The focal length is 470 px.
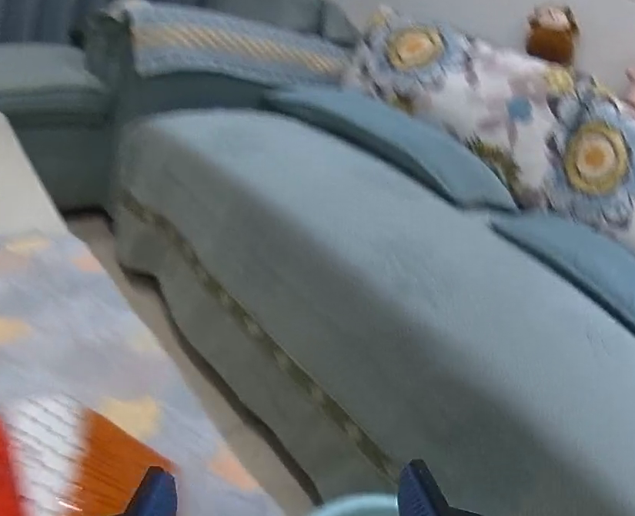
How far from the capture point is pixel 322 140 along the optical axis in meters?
1.031

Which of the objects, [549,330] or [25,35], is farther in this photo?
[25,35]

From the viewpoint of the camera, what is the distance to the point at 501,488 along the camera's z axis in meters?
0.474

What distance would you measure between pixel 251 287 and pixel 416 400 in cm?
33.5

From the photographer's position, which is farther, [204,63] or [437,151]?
[204,63]

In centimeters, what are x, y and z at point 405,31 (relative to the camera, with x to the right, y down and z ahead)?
(25.1, -65.8, 123.5)

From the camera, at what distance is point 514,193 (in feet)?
3.424

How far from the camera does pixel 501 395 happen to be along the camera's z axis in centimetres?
48.0

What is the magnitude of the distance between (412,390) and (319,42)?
119.0 cm

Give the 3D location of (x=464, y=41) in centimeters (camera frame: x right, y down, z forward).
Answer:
(39.1, -59.4, 114.2)

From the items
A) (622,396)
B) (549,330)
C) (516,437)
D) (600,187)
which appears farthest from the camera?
(600,187)

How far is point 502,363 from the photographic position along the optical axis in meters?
0.504

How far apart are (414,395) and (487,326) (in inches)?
4.92

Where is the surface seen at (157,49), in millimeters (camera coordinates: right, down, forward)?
(-354, -499, 986)

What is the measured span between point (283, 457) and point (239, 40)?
100.1 cm

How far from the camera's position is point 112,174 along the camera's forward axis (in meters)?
1.197

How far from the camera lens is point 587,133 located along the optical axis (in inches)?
36.93

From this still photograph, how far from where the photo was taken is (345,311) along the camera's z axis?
0.623 metres

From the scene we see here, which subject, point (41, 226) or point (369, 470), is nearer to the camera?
point (41, 226)

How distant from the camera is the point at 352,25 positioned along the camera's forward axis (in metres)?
1.710

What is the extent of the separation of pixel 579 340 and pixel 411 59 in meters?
0.887

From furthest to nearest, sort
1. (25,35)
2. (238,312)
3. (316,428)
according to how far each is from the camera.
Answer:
(25,35)
(238,312)
(316,428)

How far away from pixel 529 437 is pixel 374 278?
27.1 centimetres
